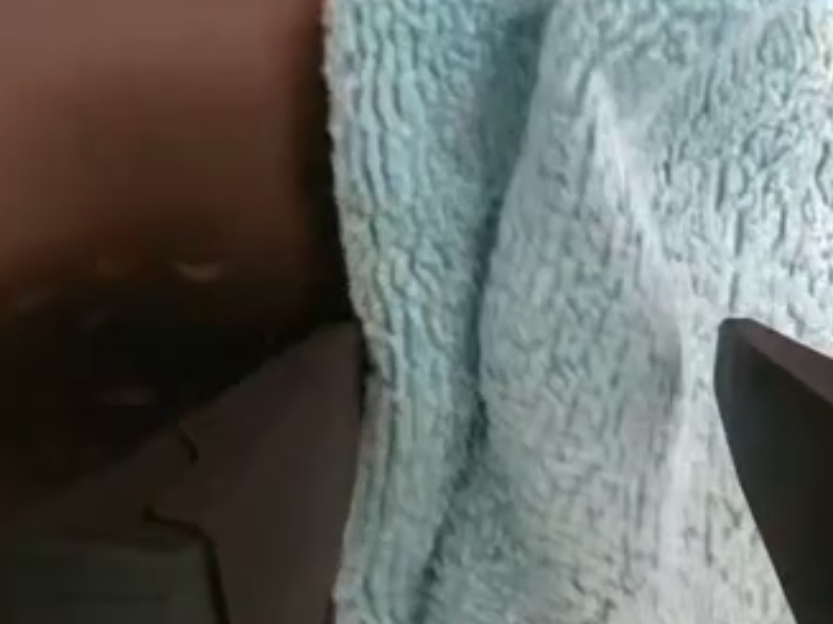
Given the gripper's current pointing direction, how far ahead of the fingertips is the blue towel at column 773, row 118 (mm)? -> That'd be 25 millimetres.
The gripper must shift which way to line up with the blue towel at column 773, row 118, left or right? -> Easy: right.
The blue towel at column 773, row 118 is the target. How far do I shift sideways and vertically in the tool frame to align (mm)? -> Move 35 millimetres right and 28 millimetres up.
